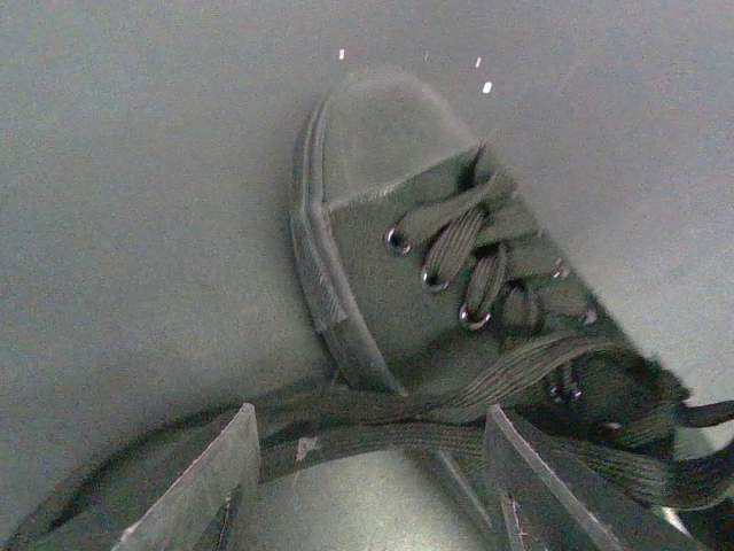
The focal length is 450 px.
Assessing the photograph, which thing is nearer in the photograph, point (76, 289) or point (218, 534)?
point (218, 534)

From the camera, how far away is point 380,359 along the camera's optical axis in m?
0.140

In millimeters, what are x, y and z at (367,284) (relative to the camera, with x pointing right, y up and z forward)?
(0, -2, 142)

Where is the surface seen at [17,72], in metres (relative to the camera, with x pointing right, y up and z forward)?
(-0.130, 0.077, 0.166)

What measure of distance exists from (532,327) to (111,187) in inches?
5.92

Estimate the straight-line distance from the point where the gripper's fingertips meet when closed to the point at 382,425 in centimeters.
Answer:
4.1

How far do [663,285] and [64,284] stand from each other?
0.261 meters

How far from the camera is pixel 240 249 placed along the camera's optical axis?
16.7 centimetres

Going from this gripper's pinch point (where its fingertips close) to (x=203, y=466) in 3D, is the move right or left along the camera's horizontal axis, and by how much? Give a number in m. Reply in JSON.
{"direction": "left", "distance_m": 0.026}

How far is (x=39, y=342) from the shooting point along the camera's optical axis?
0.137m

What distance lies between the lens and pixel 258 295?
6.40 inches

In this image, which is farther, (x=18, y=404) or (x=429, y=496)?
(x=429, y=496)

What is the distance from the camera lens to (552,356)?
0.390 feet

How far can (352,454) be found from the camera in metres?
0.137

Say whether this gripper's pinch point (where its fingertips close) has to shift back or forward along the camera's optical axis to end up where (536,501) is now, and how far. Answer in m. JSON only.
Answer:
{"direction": "back", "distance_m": 0.026}

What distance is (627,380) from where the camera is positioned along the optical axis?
11.3 centimetres

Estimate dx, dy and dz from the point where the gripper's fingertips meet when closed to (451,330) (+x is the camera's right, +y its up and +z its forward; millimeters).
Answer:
(25, 17, 43)

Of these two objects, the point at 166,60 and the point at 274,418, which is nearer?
the point at 274,418

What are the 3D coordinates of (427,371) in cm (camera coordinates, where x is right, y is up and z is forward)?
(1.8, -2.8, 13.7)

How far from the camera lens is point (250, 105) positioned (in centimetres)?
19.1

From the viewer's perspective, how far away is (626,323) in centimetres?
20.9

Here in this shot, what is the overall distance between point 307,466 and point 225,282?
69 mm

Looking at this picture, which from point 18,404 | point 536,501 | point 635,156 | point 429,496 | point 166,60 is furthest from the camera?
point 635,156

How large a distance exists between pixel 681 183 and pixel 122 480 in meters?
0.309

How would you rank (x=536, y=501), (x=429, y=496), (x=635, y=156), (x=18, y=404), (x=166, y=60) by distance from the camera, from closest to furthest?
(x=536, y=501) < (x=18, y=404) < (x=429, y=496) < (x=166, y=60) < (x=635, y=156)

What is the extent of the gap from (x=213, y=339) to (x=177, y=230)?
43mm
